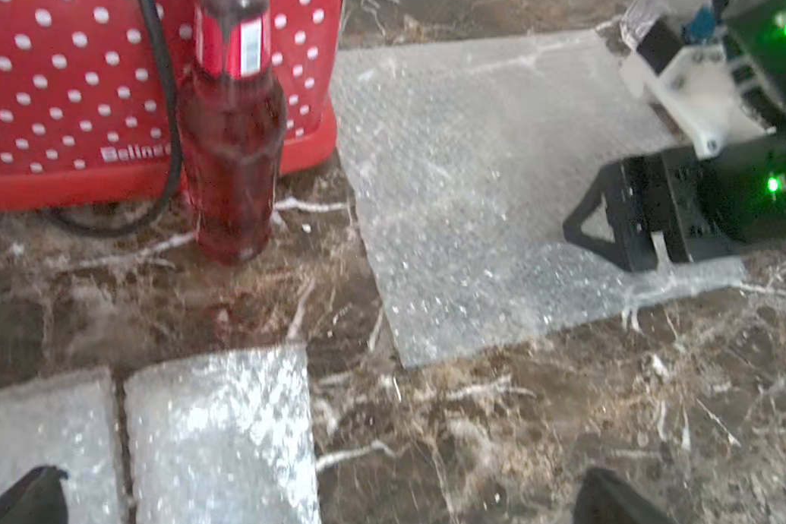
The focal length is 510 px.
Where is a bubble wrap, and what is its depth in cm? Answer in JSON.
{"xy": [481, 126], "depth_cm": 43.5}
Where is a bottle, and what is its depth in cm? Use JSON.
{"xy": [232, 98], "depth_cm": 21.6}
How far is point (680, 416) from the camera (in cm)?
34.3
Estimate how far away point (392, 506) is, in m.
0.293
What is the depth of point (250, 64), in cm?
20.5
